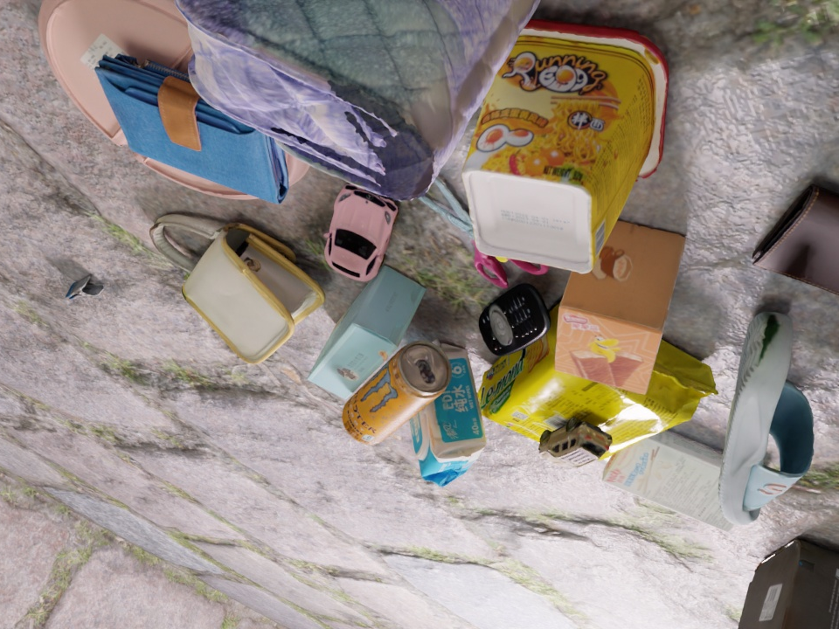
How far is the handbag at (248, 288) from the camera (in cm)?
82.9
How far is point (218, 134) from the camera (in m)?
0.60
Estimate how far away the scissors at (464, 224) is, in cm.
68.3
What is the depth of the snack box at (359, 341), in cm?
82.0
